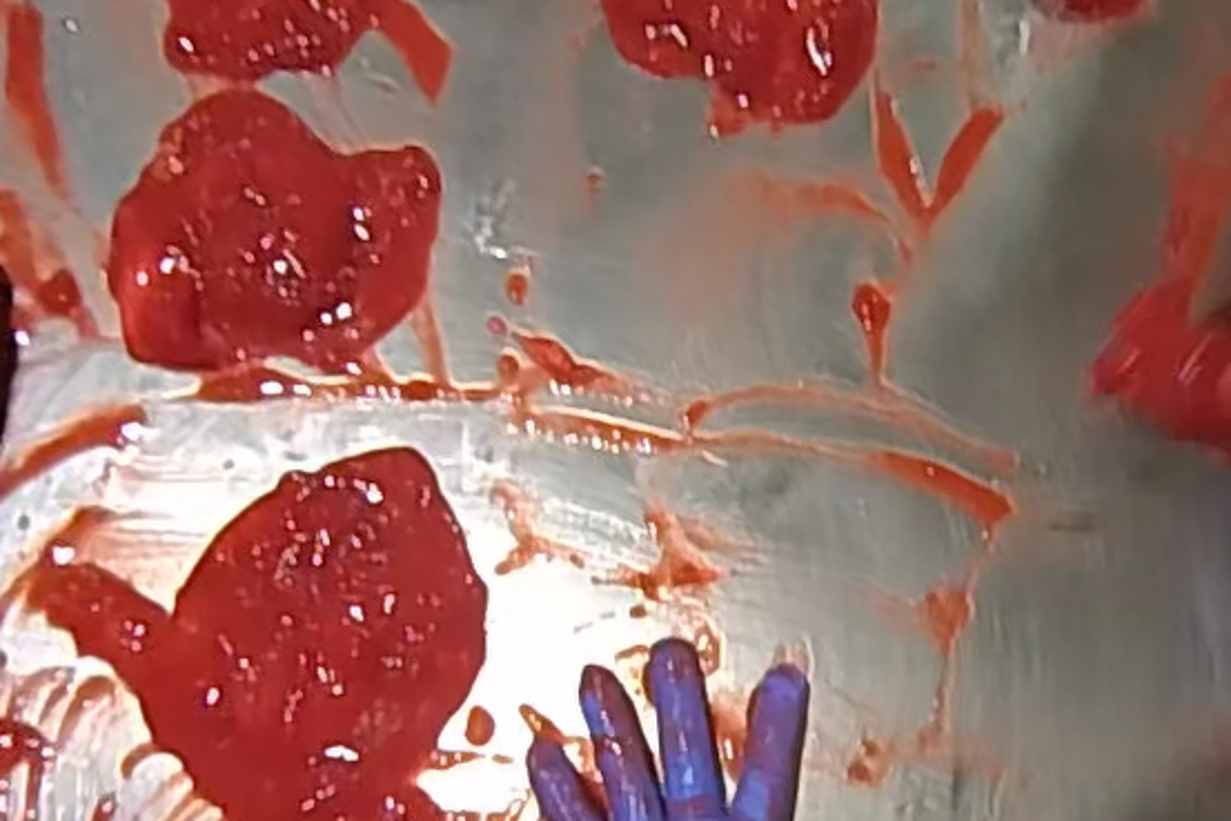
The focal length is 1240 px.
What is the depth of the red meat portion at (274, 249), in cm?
58.1
